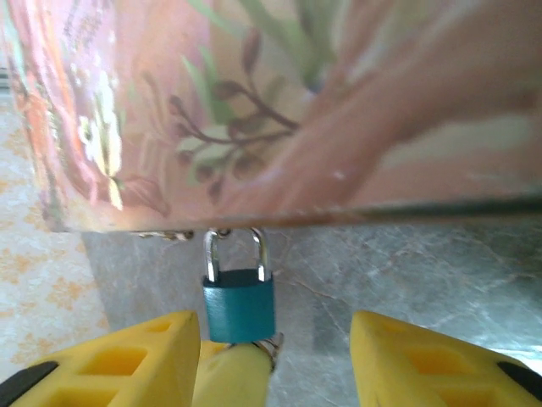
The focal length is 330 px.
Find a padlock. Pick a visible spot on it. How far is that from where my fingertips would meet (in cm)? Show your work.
Where the fingertips would meet: at (275, 325), depth ~ 9.3 cm
Padlock: at (240, 296), depth ~ 11.4 cm
Ahead = object depth - fingertip depth = 11.4 - 9.3 = 2.1 cm
Right of the fingertips ~ -1.2 cm
Down from the fingertips ~ -0.2 cm
Straight-line distance = sqrt(ahead**2 + right**2 + down**2) = sqrt(2.1**2 + (-1.2)**2 + (-0.2)**2) = 2.4 cm
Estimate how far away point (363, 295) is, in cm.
14.0
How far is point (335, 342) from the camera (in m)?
0.158
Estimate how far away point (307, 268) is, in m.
0.162
